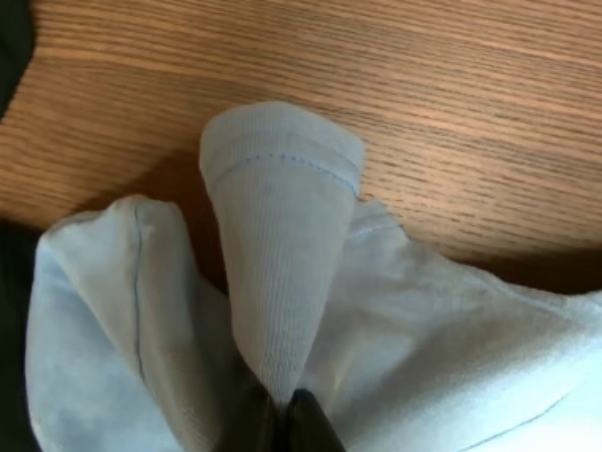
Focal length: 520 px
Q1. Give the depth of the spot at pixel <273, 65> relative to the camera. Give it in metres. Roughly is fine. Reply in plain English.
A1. The range from the camera to the spot at pixel <273, 65> is 0.25 m.

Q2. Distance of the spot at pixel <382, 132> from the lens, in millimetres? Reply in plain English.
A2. Measured from the camera, the spot at pixel <382, 132> is 251 mm away.

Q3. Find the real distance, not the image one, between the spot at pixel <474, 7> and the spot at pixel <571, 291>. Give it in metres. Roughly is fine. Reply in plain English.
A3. Straight-line distance, the spot at pixel <474, 7> to the spot at pixel <571, 291>: 0.15 m.

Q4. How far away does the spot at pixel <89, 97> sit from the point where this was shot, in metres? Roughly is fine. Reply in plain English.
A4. The z-distance from the camera to the spot at pixel <89, 97> is 0.25 m.

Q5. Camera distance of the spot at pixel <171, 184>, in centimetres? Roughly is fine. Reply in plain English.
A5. In camera coordinates, the spot at pixel <171, 184> has a depth of 25 cm.

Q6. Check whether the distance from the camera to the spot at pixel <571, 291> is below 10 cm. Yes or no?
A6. no

